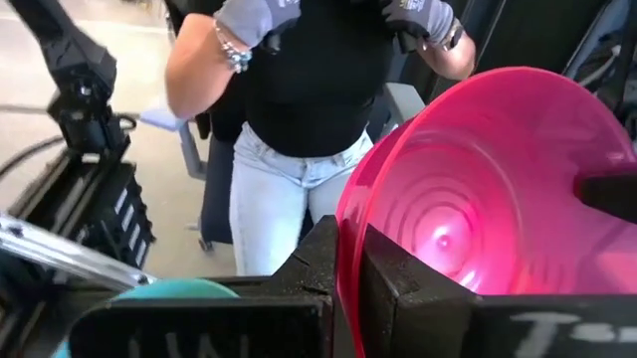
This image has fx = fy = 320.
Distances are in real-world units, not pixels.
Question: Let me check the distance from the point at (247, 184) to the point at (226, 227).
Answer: About 12.3 centimetres

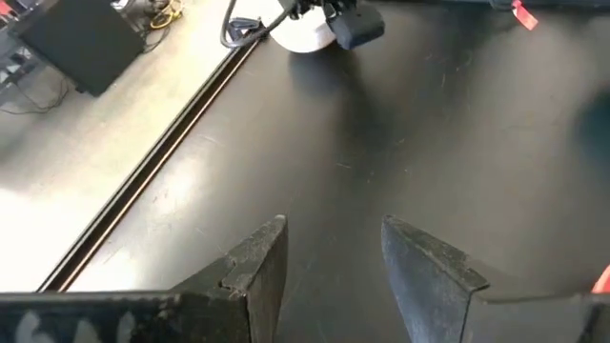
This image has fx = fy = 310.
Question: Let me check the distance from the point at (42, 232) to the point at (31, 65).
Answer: About 142.8 centimetres

